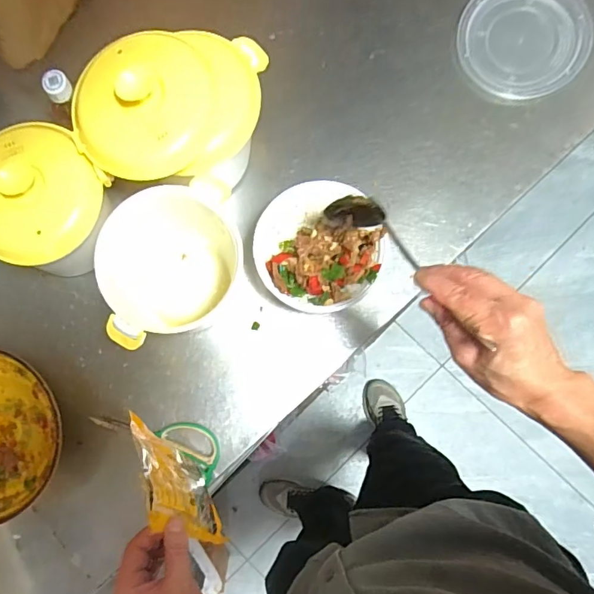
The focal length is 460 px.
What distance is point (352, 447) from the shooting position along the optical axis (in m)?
1.332

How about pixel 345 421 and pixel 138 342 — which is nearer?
pixel 138 342

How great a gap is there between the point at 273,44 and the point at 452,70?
257mm

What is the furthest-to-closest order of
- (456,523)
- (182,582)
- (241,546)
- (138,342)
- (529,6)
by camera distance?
(241,546) → (529,6) → (138,342) → (456,523) → (182,582)

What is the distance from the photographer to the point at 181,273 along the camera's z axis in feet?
2.033

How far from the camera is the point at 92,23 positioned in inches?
30.32

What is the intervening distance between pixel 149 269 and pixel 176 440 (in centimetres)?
23.4

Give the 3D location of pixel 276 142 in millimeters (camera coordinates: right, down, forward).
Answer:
(-36, -212, 708)

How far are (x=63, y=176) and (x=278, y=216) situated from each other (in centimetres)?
26.8

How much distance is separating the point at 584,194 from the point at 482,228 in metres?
1.069

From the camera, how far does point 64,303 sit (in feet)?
2.152

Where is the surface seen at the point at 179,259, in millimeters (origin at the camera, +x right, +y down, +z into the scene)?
(-160, -46, 623)

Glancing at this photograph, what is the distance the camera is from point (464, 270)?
42.3 centimetres

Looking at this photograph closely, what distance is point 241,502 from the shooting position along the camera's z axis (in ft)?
4.156

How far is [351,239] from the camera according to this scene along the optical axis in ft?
2.061

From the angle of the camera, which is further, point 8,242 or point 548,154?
point 548,154

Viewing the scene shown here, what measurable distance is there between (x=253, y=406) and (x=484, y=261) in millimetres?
1088

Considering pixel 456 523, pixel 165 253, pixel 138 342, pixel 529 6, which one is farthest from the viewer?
pixel 529 6

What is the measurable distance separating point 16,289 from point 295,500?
3.071 feet

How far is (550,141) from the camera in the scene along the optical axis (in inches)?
28.88

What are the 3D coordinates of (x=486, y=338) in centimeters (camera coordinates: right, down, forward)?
(14.5, 3.7, 38.7)

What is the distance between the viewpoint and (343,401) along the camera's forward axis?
4.507 feet
